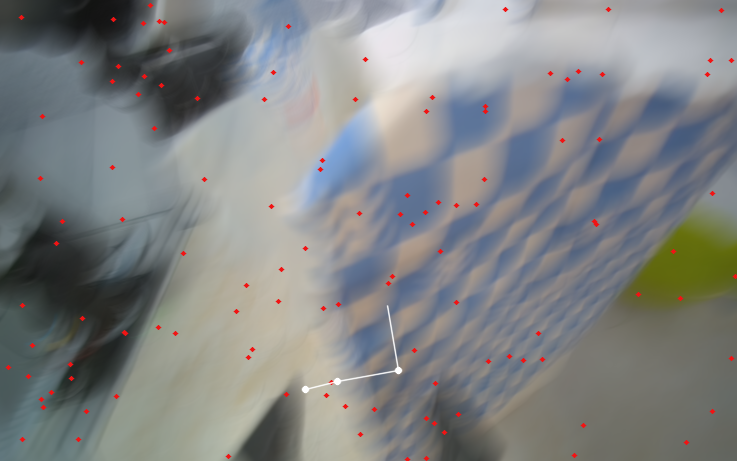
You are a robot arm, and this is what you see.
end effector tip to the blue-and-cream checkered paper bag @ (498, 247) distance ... 6.6 centimetres
